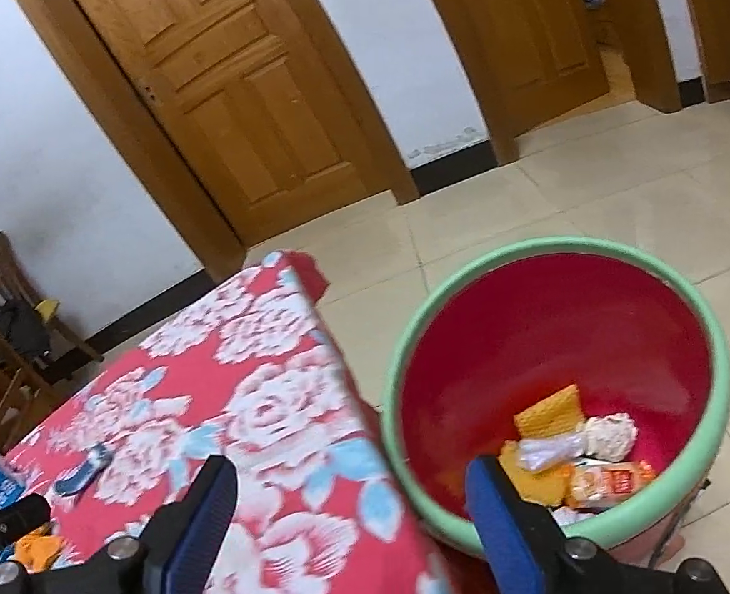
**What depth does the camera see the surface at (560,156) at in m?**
About 1.55 meters.

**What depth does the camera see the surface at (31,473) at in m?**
About 0.41 meters.

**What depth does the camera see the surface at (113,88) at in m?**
About 1.49 meters.

